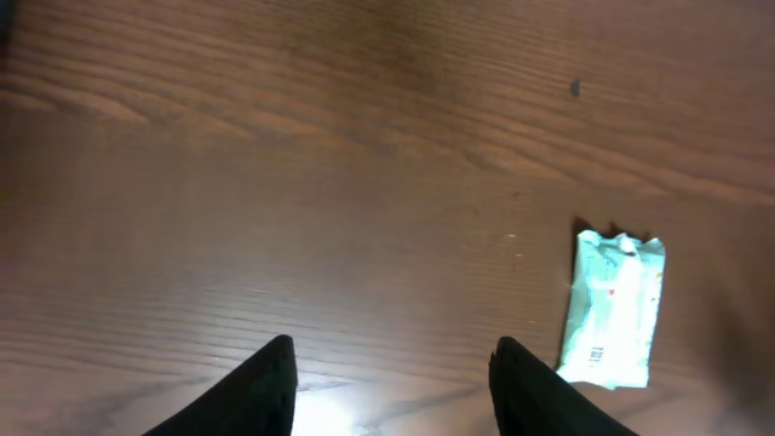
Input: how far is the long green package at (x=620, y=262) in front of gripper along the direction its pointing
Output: 203 millimetres
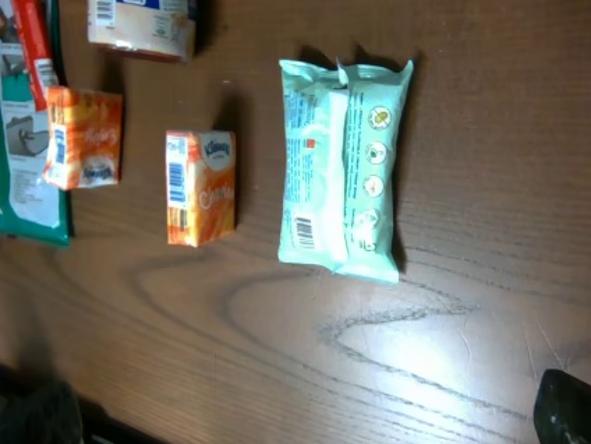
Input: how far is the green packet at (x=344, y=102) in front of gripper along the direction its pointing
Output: 195 millimetres
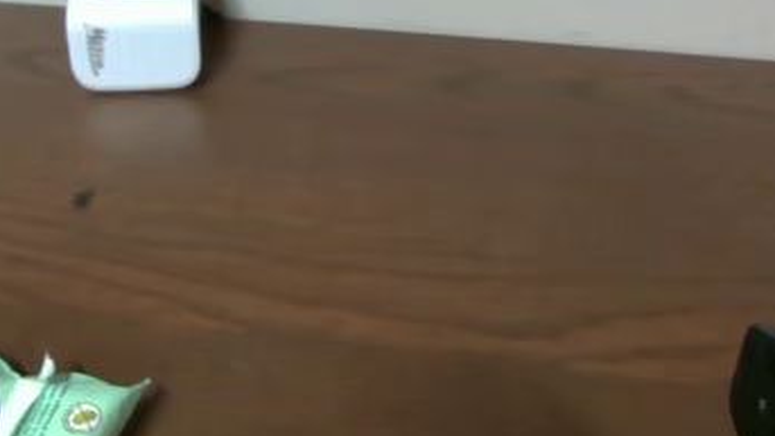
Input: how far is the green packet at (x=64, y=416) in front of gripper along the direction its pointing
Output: 117 millimetres
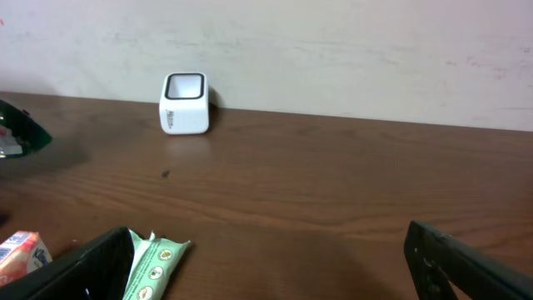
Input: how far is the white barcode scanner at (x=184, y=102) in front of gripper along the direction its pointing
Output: 404 millimetres
